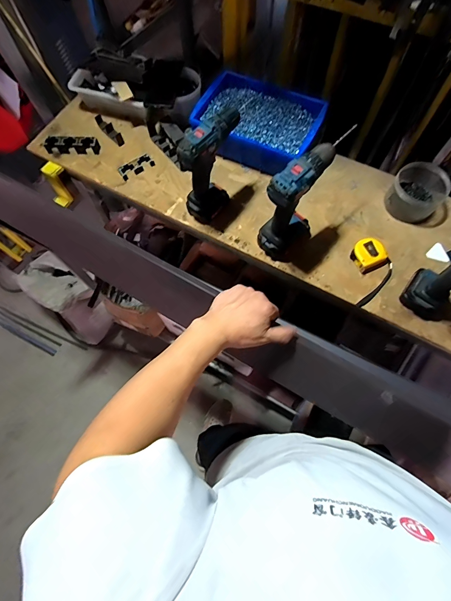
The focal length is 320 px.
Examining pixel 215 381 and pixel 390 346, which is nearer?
pixel 390 346

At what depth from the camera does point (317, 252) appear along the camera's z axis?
732 millimetres

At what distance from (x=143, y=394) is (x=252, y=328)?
0.178 metres

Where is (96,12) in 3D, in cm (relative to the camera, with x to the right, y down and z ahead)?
(-34.0, -75.6, 84.5)

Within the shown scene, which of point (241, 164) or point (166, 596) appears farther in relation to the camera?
point (241, 164)

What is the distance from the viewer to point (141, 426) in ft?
1.105

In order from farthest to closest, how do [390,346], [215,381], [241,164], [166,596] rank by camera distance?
1. [215,381]
2. [390,346]
3. [241,164]
4. [166,596]

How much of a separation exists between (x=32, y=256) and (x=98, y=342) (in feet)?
2.507

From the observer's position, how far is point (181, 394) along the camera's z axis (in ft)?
1.304

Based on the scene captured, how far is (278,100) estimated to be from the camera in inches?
32.39

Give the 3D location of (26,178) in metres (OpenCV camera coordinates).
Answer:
(-0.976, -0.601, 1.578)

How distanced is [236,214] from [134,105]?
1.300ft

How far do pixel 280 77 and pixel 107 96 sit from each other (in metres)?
0.538

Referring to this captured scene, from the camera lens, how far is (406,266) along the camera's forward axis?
725 mm

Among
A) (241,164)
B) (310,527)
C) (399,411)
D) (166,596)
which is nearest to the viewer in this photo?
(166,596)

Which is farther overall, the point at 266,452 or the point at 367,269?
the point at 367,269

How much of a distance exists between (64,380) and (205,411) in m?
0.711

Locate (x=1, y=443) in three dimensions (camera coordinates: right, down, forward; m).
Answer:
(-1.009, 0.647, 1.452)

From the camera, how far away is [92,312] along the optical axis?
153.8 centimetres

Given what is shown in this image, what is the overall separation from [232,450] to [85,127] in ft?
2.953

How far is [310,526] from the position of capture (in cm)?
23.5

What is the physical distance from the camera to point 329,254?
0.737m

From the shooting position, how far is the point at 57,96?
0.951m
